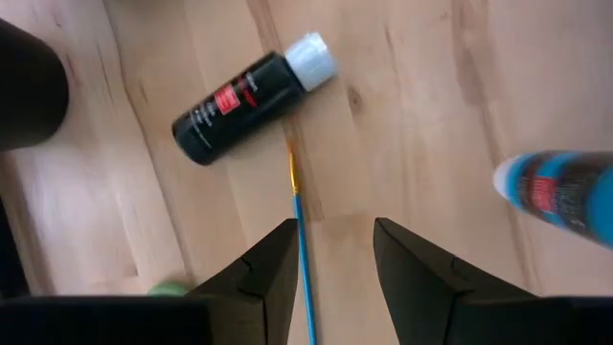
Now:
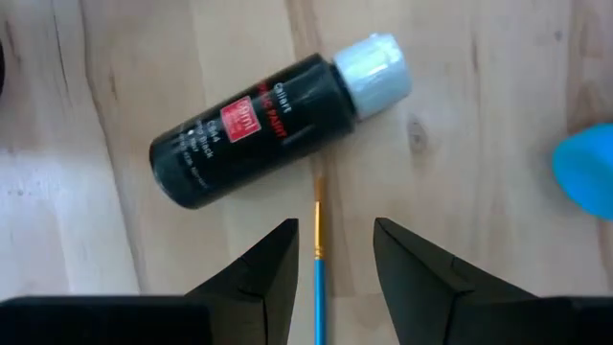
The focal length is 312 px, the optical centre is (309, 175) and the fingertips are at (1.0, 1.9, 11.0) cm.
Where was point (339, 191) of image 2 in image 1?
[305, 143]
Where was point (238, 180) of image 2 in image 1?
[232, 141]
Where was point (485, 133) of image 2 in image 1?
[402, 92]
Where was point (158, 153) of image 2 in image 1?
[178, 129]
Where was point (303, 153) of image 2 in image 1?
[273, 117]
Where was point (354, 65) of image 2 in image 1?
[297, 56]
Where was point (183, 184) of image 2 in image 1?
[197, 148]
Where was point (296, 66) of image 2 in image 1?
[259, 61]
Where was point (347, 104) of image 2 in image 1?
[295, 83]
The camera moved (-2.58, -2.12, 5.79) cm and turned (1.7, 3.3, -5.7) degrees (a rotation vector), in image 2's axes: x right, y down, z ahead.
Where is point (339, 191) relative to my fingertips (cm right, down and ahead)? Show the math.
In image 1: (305, 143)
Lens distortion: small
Corrected for the turn = (305, 143) rotated by (-1.7, -3.3, 5.7) degrees = (290, 151)
Parallax in x = 290 - 339 = -49 px
Pixels from centre = 290 - 309 = -19 px
Depth = (focal length * move right - pixels from centre * move ahead) / parallax = (312 * (-2.58) - (-19) * 5.79) / (-49) = (-804.96 - (-110.01)) / (-49) = -694.95 / (-49) = 14.2 cm
Right of the camera = (x - centre x) * depth / focal length = (339 - 309) * 14.2 / 312 = 1.4 cm
Down from the camera = (y - centre y) * depth / focal length = (191 - 175) * 14.2 / 312 = 0.7 cm
From the fingertips = (right, down, depth) - fingertips = (1.4, 0.7, 14.2) - (1.0, 1.9, 11.0) = (0.4, -1.2, 3.2) cm
Between the fingers? no
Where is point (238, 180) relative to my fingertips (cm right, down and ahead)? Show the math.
In image 1: (232, 141)
Lens distortion: small
Corrected for the turn = (232, 141) rotated by (-1.7, -3.3, 5.7) degrees = (216, 141)
Parallax in y = 141 - 180 = -39 px
Pixels from centre = 141 - 175 = -34 px
Depth = (focal length * move down - pixels from centre * move ahead) / parallax = (312 * (-2.12) - (-34) * 5.79) / (-39) = (-661.44 - (-196.86)) / (-39) = -464.58 / (-39) = 11.9 cm
Right of the camera = (x - centre x) * depth / focal length = (238 - 309) * 11.9 / 312 = -2.7 cm
Down from the camera = (y - centre y) * depth / focal length = (180 - 175) * 11.9 / 312 = 0.2 cm
From the fingertips = (right, down, depth) - fingertips = (-2.7, 0.2, 11.9) - (1.0, 1.9, 11.0) = (-3.7, -1.7, 0.9) cm
Between the fingers? maybe
